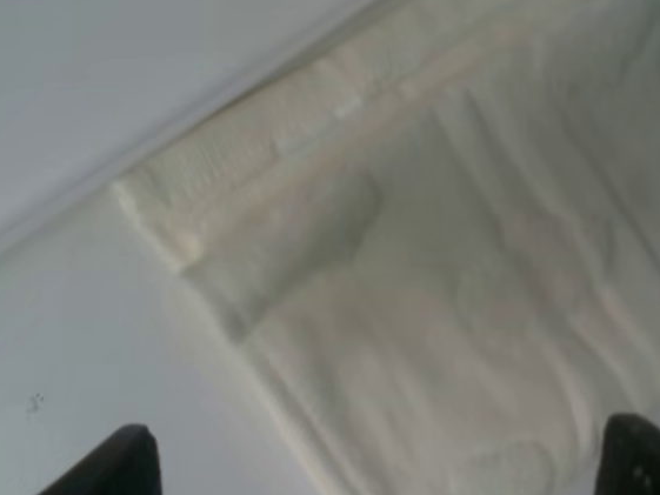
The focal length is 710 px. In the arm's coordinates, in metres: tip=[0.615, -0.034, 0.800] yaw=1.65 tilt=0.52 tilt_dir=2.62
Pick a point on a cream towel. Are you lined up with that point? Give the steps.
Cream towel: pixel (447, 235)
Spot straight below the gripper: (303, 404)
Offset right in the picture: about 0.036 m
Offset up in the picture: about 0.040 m
Picture right, in the arm's axes = (cos(yaw), sin(yaw)) = (cos(1.65), sin(1.65)) = (-0.079, 0.997)
Picture up, in the arm's axes = (-sin(yaw), cos(yaw)) = (-0.997, -0.079)
Move = offset right * picture right + offset up * picture up = 0.036 * (-0.079, 0.997) + 0.040 * (-0.997, -0.079) = (-0.043, 0.033) m
New position = tip + move = (0.615, -0.034) + (-0.043, 0.033) = (0.572, -0.001) m
Length of the move = sqrt((-0.043)^2 + 0.033^2) = 0.054 m
Lined up (within 0.02 m)? 0.054 >= 0.02, so no
